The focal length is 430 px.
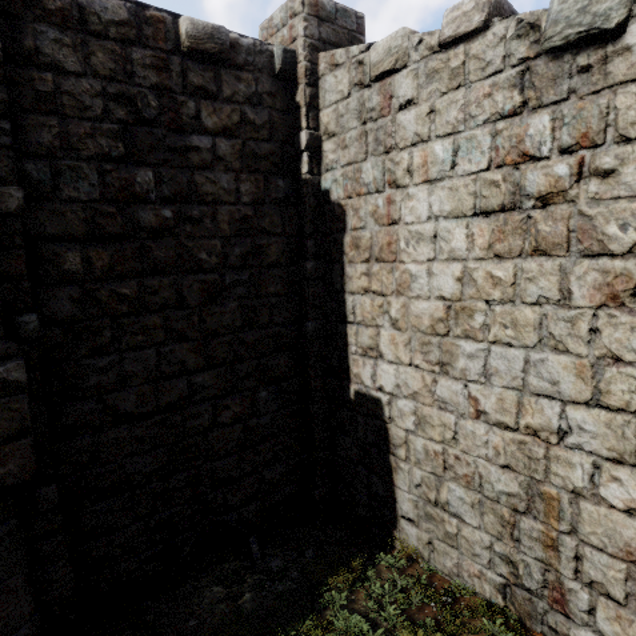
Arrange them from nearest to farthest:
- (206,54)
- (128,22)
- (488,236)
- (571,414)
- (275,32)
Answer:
(571,414) → (488,236) → (128,22) → (206,54) → (275,32)

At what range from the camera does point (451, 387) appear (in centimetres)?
519

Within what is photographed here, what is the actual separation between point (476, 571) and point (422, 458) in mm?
1517

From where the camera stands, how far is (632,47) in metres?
3.41

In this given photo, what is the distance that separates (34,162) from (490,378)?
5.71 metres

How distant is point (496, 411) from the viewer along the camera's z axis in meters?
4.70

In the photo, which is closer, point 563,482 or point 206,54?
point 563,482

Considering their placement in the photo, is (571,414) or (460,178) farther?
(460,178)

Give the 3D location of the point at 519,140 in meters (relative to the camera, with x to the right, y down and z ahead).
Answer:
(2.06, -1.80, 4.24)

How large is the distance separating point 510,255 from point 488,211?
0.55 meters

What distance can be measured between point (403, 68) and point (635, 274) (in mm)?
3719

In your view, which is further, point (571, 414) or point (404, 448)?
point (404, 448)

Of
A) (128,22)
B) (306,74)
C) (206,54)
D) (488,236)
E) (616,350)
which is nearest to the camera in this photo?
(616,350)

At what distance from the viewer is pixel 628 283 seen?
355 centimetres

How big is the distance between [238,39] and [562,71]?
4.52 m

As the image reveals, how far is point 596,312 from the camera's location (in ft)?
12.4

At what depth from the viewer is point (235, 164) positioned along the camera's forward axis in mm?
6452

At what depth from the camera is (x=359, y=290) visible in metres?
6.43

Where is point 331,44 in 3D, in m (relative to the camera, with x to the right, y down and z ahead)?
(0.25, -4.33, 6.91)

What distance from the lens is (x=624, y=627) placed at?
3.81 m

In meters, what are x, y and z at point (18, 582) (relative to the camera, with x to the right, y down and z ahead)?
(-3.25, 2.89, 4.83)

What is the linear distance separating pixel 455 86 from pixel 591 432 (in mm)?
3980

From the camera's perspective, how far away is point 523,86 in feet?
13.7
